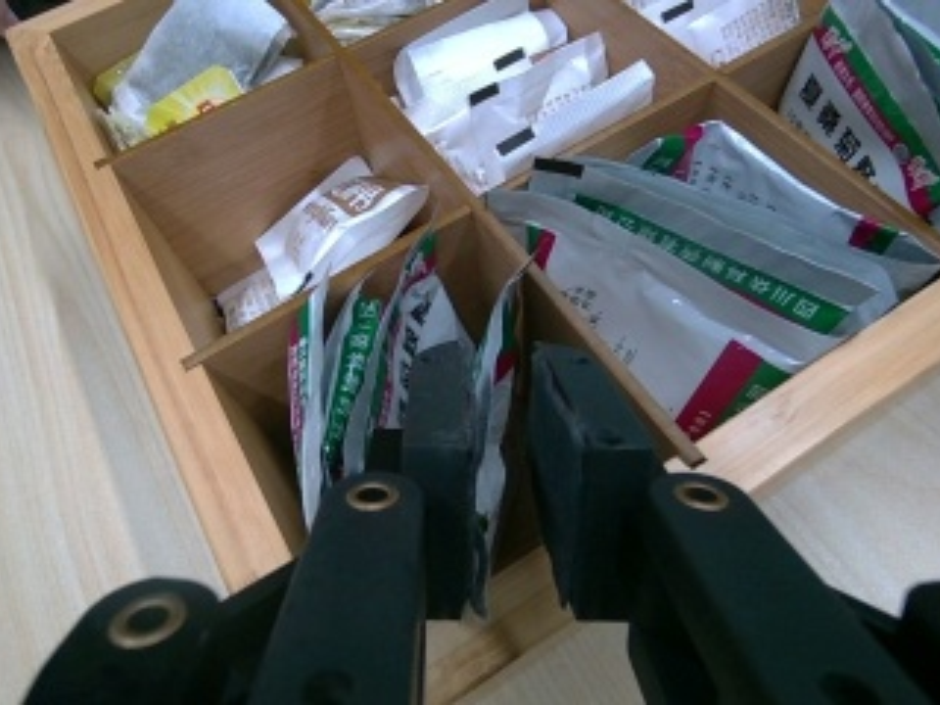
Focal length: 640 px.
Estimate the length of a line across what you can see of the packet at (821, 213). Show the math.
Actual size ≈ 6.0 cm
Edge pixels: (664, 137), (939, 271)
Size in pixels = √((939 − 664)² + (271 − 137)²) = 306 px
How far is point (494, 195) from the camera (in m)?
0.141
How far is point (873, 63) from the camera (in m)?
0.140
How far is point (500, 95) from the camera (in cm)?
17.1
